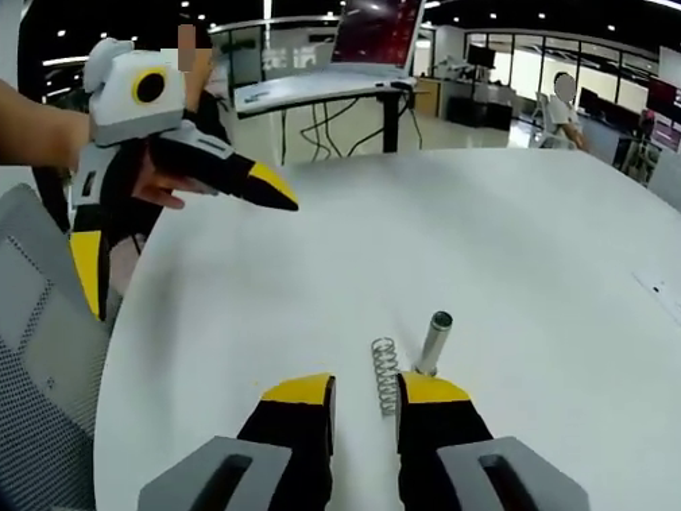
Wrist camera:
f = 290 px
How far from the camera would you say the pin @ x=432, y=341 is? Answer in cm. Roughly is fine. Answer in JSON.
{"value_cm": 14}

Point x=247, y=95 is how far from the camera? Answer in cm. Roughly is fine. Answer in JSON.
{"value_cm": 38}

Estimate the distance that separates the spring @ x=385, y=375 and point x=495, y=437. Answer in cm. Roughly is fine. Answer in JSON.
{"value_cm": 8}

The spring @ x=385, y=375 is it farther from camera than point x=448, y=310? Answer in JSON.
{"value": false}

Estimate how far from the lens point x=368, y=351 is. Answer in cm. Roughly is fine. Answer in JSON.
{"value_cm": 19}

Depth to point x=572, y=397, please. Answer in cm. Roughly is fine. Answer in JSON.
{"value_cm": 13}

